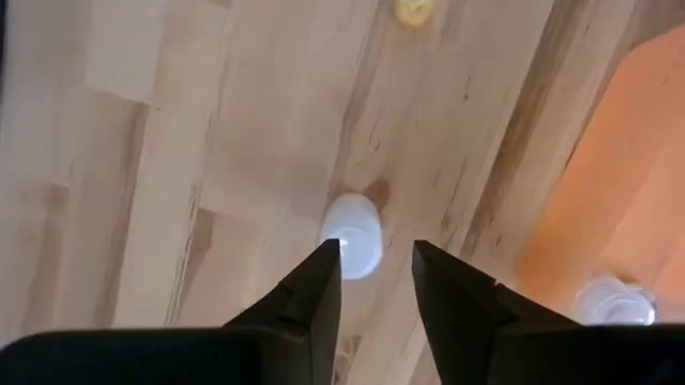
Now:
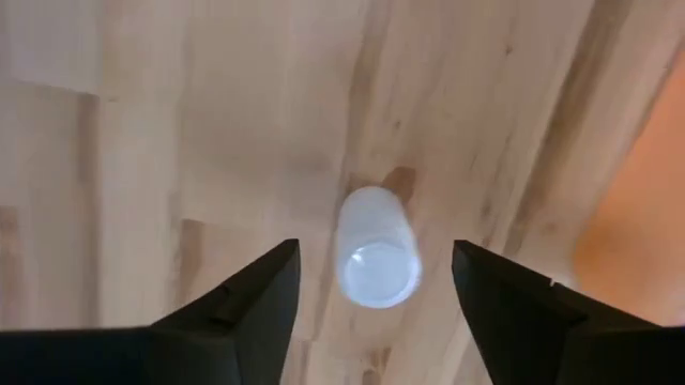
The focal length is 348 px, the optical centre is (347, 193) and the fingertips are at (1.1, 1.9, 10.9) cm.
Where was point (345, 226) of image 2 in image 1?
[330, 225]
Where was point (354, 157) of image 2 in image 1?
[342, 170]
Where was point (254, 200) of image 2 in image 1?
[259, 198]
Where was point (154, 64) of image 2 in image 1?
[195, 84]
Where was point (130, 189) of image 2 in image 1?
[161, 181]
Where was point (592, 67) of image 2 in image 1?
[531, 113]
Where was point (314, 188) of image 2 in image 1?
[308, 192]
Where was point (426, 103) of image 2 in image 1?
[401, 132]
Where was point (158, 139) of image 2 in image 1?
[190, 143]
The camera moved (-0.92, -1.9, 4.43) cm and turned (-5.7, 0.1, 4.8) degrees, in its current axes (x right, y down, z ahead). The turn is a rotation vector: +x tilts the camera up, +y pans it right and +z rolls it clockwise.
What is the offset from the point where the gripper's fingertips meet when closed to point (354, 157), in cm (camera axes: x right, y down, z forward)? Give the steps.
Match in image 1: (342, 170)
Lens distortion: small
Without the rotation = (342, 170) rotated by (5.7, -0.1, -4.8) degrees = (338, 135)
Shift in y = 135 - 157 = -22 px
Pixels from centre = 135 - 193 = -58 px
Depth = (focal length × move down - pixels from centre × move ahead) / shift = (348 × (-1.9) - (-58) × 4.43) / (-22) = (-661.2 - (-256.94)) / (-22) = -404.26 / (-22) = 18.4 cm
Right of the camera = (x - centre x) × depth / focal length = (354 - 347) × 18.4 / 348 = 0.4 cm
Down from the camera = (y - centre y) × depth / focal length = (157 - 193) × 18.4 / 348 = -1.9 cm
Offset = (right, down, depth) - fingertips = (0.4, -1.9, 18.4) - (1.1, 1.9, 10.9) = (-0.7, -3.8, 7.5) cm
Would the fingertips close on that exact spot? no
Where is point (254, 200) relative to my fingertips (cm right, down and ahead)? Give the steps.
Match in image 1: (259, 198)
Lens distortion: small
Without the rotation = (259, 198) rotated by (5.7, -0.1, -4.8) degrees = (257, 171)
Shift in y = 171 - 200 = -29 px
Pixels from centre = 171 - 193 = -22 px
Depth = (focal length × move down - pixels from centre × move ahead) / shift = (348 × (-1.9) - (-22) × 4.43) / (-29) = (-661.2 - (-97.46)) / (-29) = -563.74 / (-29) = 19.4 cm
Right of the camera = (x - centre x) × depth / focal length = (254 - 347) × 19.4 / 348 = -5.2 cm
Down from the camera = (y - centre y) × depth / focal length = (200 - 193) × 19.4 / 348 = 0.4 cm
Offset = (right, down, depth) - fingertips = (-5.2, 0.4, 19.4) - (1.1, 1.9, 10.9) = (-6.3, -1.5, 8.5) cm
Would the fingertips close on that exact spot? no
